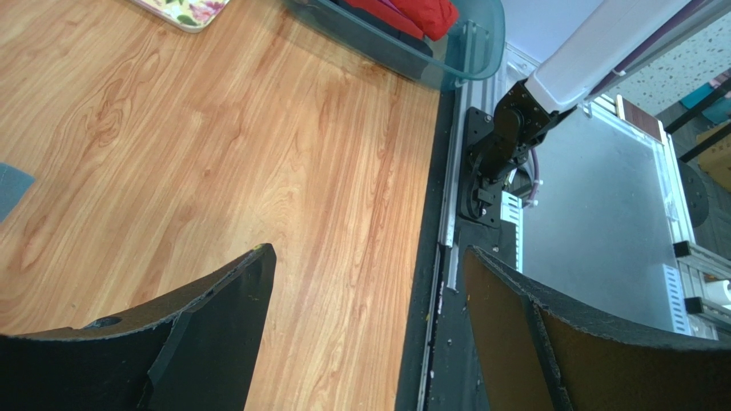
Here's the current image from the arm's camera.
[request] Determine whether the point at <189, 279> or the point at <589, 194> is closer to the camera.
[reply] The point at <189, 279>.
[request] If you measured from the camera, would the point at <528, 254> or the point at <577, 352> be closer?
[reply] The point at <577, 352>.
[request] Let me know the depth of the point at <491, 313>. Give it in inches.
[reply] About 4.5 in.
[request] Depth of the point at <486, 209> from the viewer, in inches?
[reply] About 20.9 in.
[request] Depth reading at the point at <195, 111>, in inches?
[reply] About 16.2 in.
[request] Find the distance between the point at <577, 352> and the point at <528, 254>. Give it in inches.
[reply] About 20.2 in.
